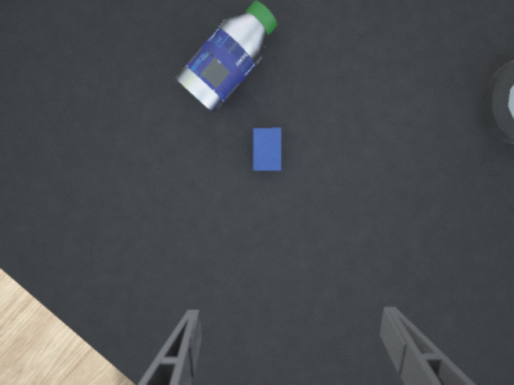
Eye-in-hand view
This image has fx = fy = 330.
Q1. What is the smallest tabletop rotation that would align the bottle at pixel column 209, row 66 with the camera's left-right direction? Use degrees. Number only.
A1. 48

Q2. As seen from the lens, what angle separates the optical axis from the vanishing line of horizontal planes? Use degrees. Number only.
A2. 84

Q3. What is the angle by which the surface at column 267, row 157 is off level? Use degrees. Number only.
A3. 0

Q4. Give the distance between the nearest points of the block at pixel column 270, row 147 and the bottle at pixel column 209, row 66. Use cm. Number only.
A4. 4.0

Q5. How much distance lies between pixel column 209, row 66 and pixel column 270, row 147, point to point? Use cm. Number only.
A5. 9.9

